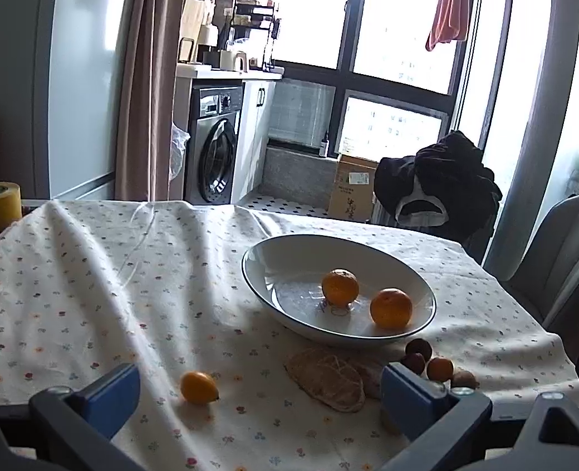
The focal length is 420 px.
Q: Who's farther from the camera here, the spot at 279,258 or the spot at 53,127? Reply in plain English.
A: The farther one is the spot at 53,127.
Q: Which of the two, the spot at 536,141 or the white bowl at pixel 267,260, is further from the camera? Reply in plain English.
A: It's the spot at 536,141.
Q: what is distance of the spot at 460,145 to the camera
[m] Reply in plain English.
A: 1.335 m.
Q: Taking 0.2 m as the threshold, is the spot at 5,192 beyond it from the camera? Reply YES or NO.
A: YES
